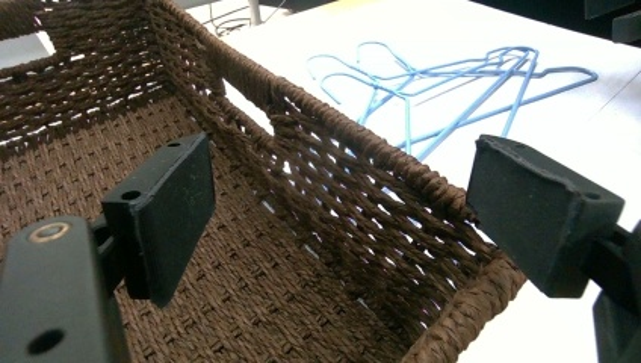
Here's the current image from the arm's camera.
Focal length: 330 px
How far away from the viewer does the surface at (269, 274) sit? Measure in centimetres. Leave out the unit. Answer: 22.1
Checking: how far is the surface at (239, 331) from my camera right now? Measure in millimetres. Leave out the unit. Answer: 194
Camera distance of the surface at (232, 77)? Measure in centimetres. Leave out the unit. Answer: 22.5
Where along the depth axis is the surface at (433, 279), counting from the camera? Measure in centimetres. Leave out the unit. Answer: 14.1
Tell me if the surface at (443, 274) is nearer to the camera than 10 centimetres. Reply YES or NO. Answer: NO
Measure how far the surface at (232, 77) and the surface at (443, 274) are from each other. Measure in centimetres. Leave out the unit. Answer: 18.0
